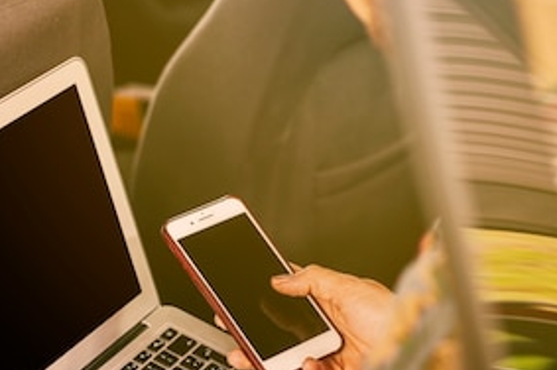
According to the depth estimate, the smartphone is 1.40 metres from the camera.
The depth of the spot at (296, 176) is 1.59 metres.
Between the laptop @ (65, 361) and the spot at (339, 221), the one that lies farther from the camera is the spot at (339, 221).
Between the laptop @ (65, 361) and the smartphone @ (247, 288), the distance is 0.16 metres.
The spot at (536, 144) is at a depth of 0.92 metres.
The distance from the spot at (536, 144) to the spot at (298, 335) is 0.48 metres.
